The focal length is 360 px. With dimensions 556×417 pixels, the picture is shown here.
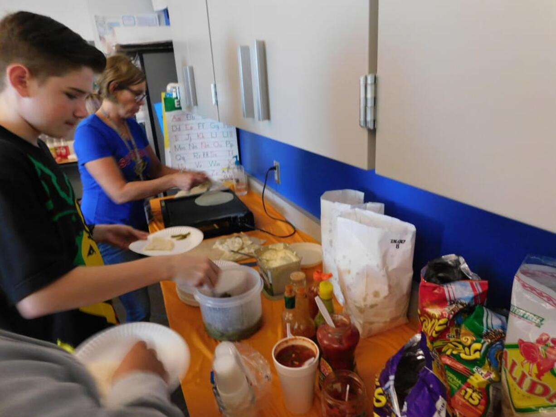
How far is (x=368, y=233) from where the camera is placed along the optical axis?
0.80 metres

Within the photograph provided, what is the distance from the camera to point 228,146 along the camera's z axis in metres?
2.24

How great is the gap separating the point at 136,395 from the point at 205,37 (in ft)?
3.89

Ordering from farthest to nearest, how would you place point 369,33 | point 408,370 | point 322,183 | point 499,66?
point 322,183, point 408,370, point 369,33, point 499,66

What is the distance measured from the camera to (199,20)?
131cm

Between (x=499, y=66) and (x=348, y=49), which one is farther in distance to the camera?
(x=348, y=49)

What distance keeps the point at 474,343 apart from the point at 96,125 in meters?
1.48

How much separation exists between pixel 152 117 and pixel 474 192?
2410 millimetres

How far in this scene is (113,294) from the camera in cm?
82

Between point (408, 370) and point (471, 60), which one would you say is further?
point (408, 370)

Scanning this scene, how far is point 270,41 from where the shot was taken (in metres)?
0.84

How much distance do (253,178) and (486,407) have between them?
1.74 meters

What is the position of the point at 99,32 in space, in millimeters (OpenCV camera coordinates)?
(-1502, -1478, 3021)

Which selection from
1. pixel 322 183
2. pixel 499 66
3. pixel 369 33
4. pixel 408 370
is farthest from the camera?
pixel 322 183

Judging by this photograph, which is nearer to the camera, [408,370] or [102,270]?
[408,370]

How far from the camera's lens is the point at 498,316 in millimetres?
628

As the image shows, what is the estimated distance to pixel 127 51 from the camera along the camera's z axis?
7.79 feet

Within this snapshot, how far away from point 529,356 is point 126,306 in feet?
5.41

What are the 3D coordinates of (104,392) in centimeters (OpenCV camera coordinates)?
(-27, 29, 56)

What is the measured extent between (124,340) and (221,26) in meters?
0.93

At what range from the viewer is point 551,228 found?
379 mm

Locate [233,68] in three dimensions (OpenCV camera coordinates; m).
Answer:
(-0.14, -0.43, 1.12)

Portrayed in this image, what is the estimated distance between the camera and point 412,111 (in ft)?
1.67
